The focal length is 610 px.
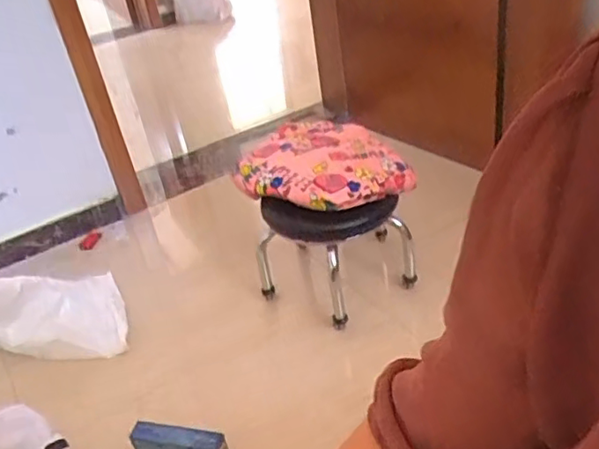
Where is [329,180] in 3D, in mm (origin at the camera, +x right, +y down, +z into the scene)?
(61, -90, 1245)

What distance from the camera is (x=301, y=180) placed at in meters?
1.278

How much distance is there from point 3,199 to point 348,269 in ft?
4.023

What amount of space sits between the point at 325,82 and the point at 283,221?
2.122 feet

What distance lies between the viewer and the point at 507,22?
55.95 inches

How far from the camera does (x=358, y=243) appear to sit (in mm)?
1512

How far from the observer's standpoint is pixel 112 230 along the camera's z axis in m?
2.034

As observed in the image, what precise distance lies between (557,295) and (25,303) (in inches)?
56.99

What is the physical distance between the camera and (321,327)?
1.449m

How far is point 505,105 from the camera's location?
1530mm

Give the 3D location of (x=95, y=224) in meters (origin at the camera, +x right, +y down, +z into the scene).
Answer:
(-0.672, 0.001, 2.040)

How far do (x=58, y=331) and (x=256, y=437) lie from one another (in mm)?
531

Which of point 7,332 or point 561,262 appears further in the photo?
point 7,332

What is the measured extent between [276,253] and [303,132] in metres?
0.314

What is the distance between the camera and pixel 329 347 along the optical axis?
4.620 feet

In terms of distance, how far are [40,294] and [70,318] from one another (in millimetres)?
95

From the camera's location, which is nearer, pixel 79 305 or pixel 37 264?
pixel 79 305

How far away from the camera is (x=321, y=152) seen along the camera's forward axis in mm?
1337

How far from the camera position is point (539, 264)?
0.799 feet

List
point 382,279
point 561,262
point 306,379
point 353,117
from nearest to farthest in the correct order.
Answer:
1. point 561,262
2. point 306,379
3. point 382,279
4. point 353,117

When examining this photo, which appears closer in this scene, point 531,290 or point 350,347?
point 531,290

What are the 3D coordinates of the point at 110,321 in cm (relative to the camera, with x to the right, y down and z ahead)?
(-46.8, 24.2, 153.3)

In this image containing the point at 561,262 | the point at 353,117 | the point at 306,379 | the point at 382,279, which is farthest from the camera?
the point at 353,117
